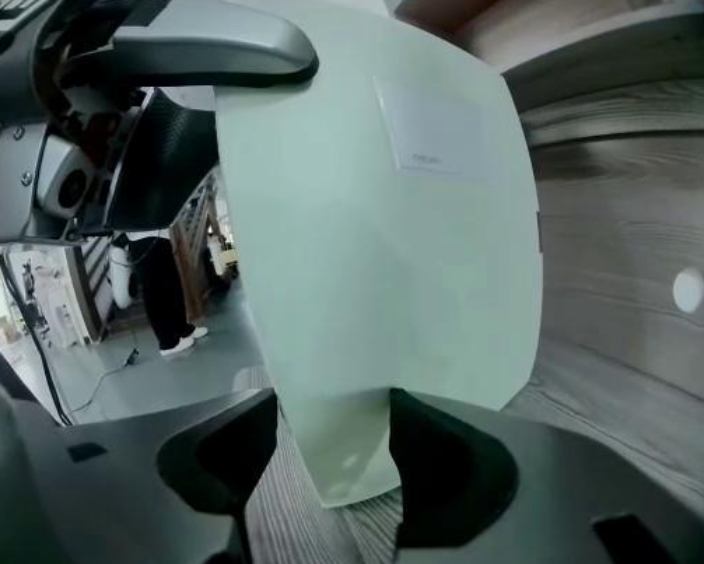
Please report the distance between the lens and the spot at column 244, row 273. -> approx. 0.07 meters
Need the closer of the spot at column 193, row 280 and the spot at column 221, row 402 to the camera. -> the spot at column 221, row 402
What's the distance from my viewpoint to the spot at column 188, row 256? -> approx. 1.78 meters
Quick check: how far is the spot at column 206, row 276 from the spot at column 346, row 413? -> approx. 3.20 meters
